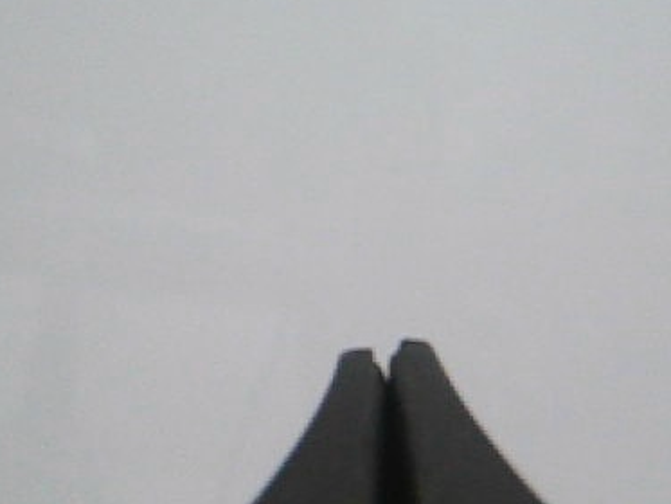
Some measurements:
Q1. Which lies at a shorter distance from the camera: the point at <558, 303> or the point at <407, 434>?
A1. the point at <407, 434>

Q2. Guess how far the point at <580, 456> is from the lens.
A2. 12.7 inches

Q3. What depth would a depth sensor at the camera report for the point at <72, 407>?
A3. 12.9 inches

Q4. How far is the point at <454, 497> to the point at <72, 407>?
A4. 10.6 inches

